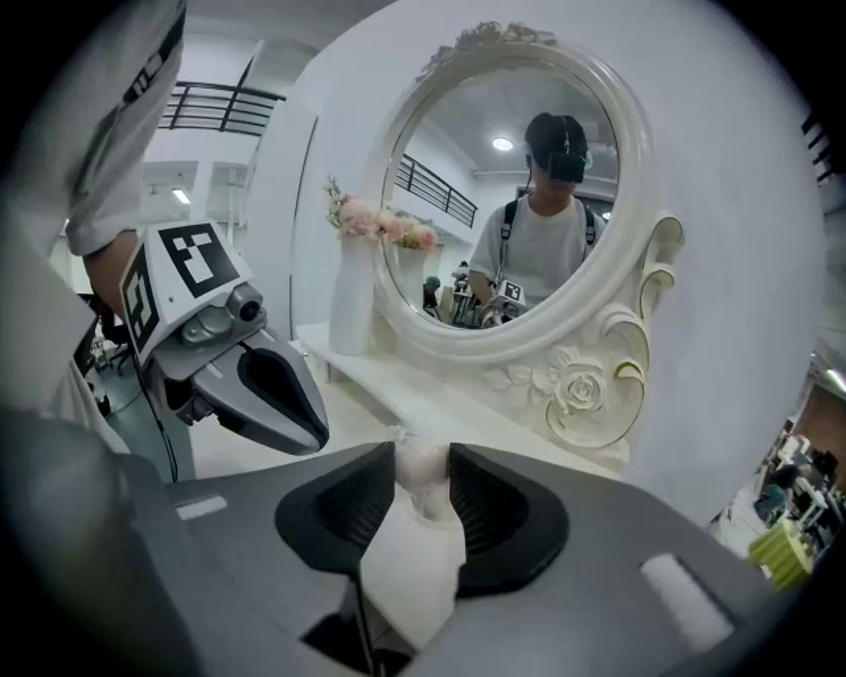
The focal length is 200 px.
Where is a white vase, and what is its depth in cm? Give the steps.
Pixel: (350, 316)
Edges: (334, 293), (373, 298)
Span in the image = √((373 - 334)² + (298 - 293)²) = 39 px
True span ≈ 8.0 cm
Depth = focal length · true span / span in the image = 200 · 8.0 / 39 = 41.0 cm
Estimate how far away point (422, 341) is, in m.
0.36
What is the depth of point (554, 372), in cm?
23.4
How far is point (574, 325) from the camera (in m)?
0.20
